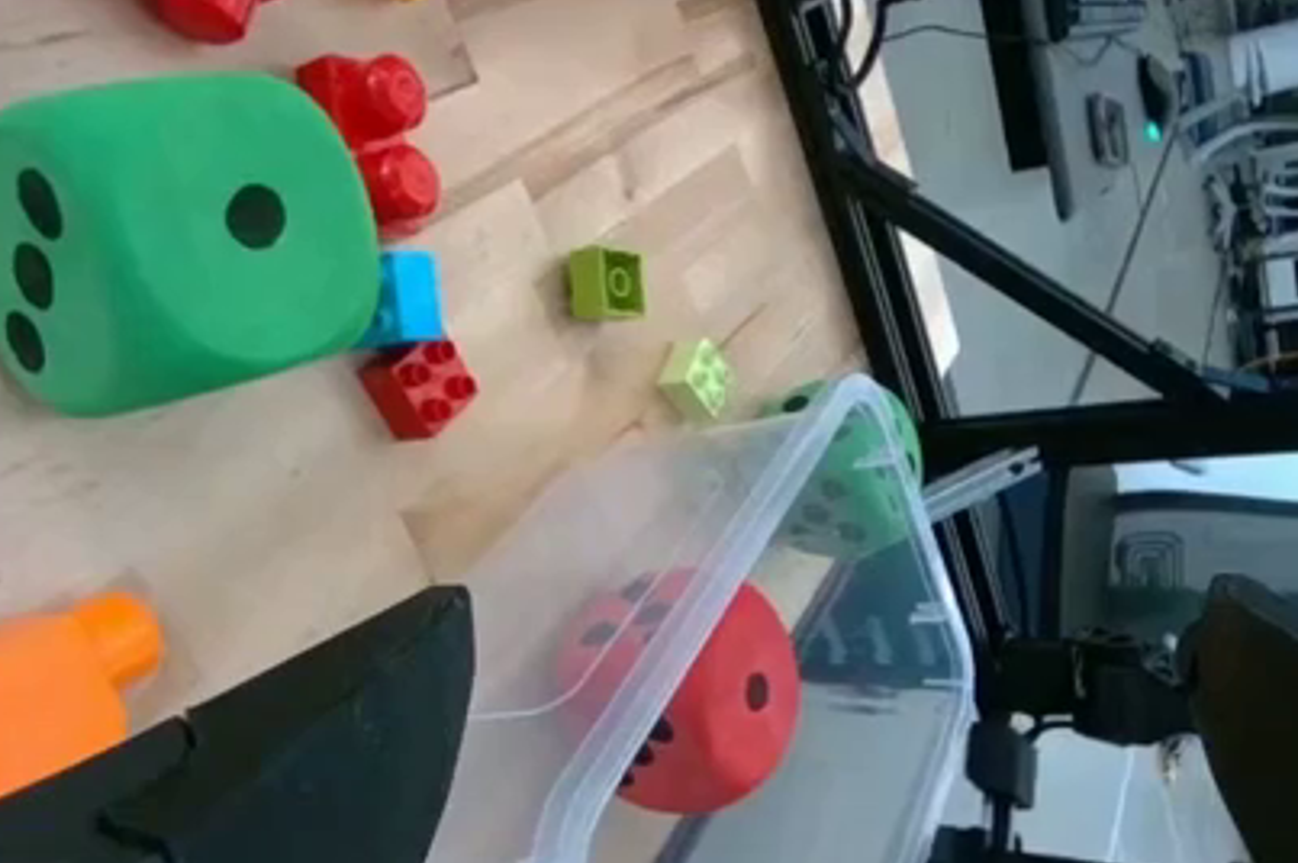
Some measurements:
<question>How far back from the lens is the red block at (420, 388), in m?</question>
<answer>0.386 metres</answer>
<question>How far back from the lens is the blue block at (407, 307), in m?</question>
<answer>0.369 metres</answer>
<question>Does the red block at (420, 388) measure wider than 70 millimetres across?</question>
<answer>No</answer>
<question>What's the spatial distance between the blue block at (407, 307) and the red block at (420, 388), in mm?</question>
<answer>32 millimetres</answer>
